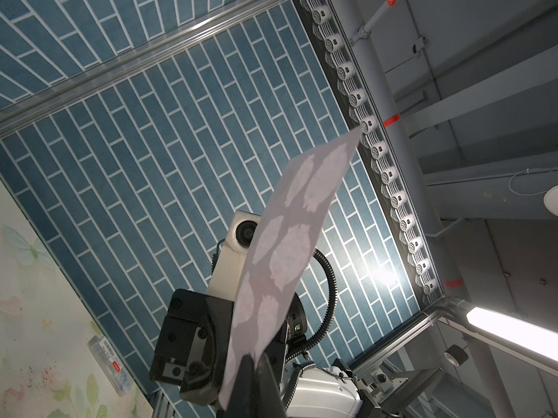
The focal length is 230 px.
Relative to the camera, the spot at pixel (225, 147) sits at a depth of 64.2 cm.
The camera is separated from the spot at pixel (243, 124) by 65.9 cm.
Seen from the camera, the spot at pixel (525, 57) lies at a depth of 191.7 cm.
